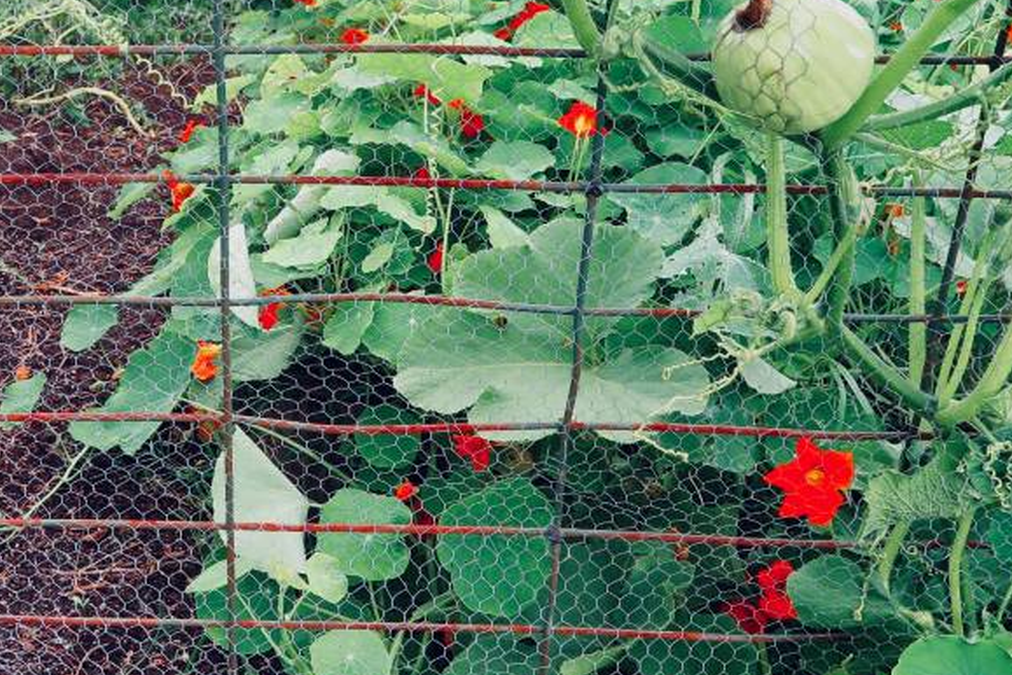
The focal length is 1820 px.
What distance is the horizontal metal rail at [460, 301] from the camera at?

127.3 cm

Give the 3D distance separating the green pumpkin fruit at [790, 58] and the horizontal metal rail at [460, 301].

29.9 cm

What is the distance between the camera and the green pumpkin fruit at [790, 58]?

111.3 cm

